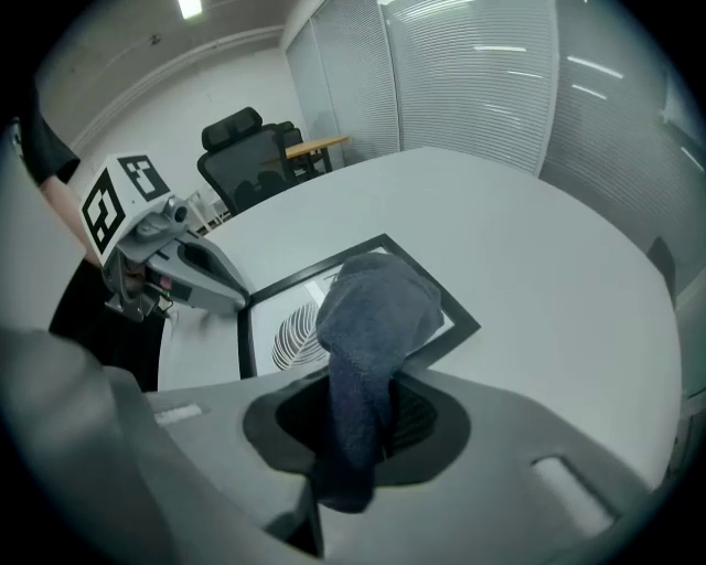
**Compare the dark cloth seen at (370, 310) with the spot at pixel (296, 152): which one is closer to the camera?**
the dark cloth seen at (370, 310)

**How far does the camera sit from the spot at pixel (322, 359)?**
approximately 13.8 cm

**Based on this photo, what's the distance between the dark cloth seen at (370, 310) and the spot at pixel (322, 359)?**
approximately 8.0 cm

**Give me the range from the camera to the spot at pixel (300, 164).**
approximately 207.3 cm

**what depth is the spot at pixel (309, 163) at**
approximately 179.7 cm

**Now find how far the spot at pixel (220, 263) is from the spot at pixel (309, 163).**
approximately 220.5 cm

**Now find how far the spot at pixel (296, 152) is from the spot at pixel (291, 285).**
approximately 150.9 cm

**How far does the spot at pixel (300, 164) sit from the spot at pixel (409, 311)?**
approximately 271.3 cm

